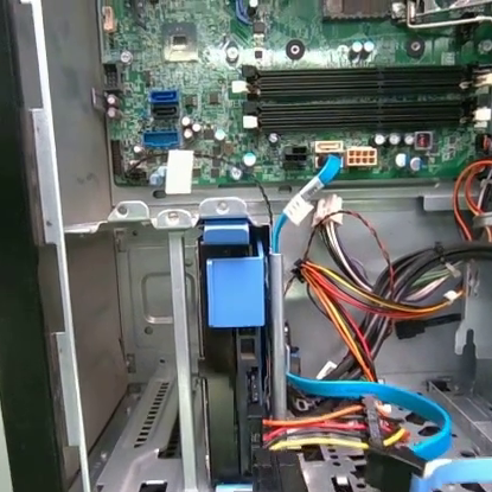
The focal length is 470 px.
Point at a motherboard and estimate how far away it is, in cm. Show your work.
Location: (264, 85)
Edge pixels: (104, 93), (489, 93)
Size in the image = 489 - 104 = 385 px
Physical size ~ 23.6 cm
Depth = focal length * physical size / size in the image = 470 * 23.6 / 385 = 28.8 cm
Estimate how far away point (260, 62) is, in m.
0.29
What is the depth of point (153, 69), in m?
0.29
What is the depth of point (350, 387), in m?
0.23
